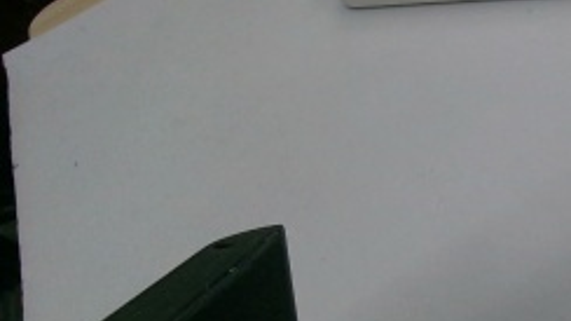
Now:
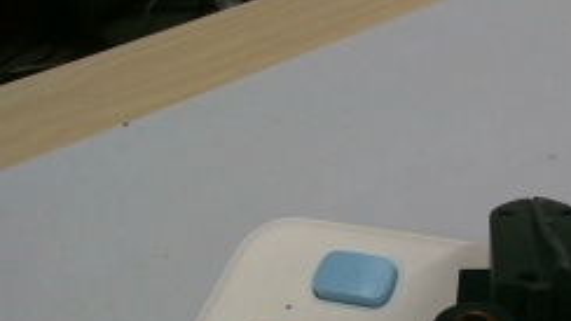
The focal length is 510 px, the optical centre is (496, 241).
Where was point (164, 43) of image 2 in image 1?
out of view
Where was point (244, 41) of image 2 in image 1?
out of view
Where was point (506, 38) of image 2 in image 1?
out of view
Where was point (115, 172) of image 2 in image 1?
out of view
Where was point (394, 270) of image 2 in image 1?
out of view
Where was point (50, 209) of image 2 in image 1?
out of view
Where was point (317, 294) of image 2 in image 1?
out of view
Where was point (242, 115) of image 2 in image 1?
out of view
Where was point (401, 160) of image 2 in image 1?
out of view
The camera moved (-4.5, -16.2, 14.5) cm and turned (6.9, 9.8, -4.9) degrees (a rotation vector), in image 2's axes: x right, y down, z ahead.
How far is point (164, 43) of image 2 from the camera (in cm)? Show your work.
In image 1: out of view, so can't triangulate
Estimated depth ≈ 26.1 cm
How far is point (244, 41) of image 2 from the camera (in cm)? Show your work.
In image 1: out of view, so can't triangulate
Estimated depth ≈ 25.8 cm
